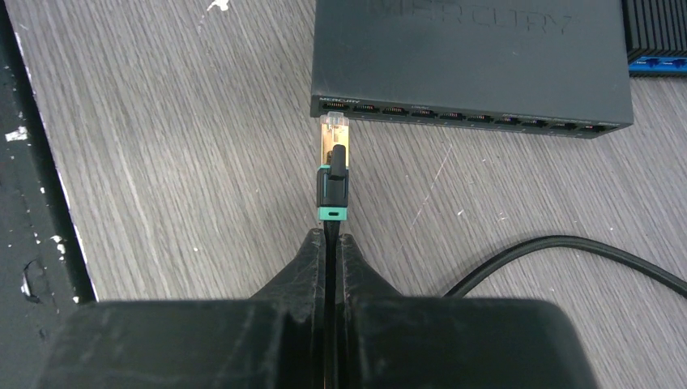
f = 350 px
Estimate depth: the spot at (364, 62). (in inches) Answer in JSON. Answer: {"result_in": 6}
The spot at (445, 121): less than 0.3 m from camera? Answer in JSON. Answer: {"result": true}
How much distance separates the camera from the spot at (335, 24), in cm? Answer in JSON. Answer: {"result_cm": 16}
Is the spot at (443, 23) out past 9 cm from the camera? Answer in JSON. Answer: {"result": true}
